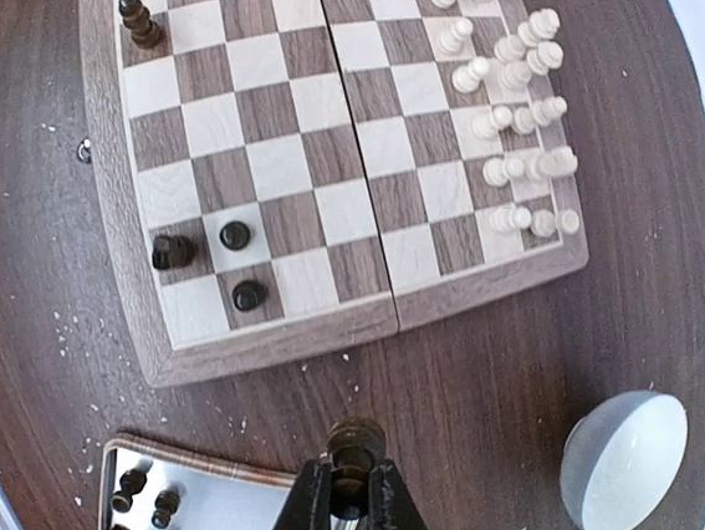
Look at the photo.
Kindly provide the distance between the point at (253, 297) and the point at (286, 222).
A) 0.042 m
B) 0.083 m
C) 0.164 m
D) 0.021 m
A
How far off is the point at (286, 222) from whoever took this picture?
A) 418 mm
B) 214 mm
B
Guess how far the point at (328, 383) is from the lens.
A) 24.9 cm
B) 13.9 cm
A
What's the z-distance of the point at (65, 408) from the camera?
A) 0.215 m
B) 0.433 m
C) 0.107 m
A
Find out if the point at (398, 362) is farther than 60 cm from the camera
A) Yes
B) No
B
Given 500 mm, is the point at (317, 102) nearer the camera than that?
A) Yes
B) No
A
